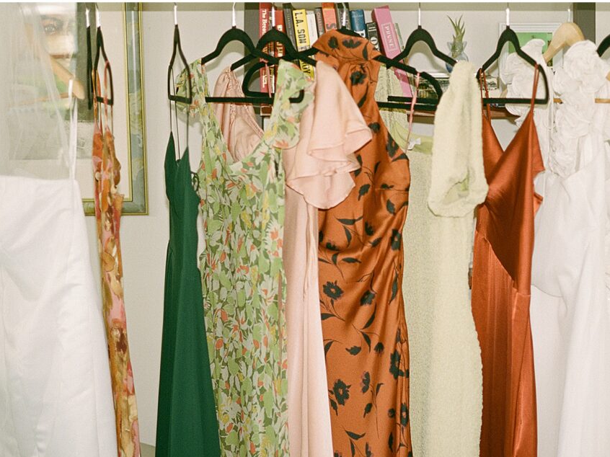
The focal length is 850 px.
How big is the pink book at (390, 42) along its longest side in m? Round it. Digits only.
0.3
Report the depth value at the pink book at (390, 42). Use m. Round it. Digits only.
2.4
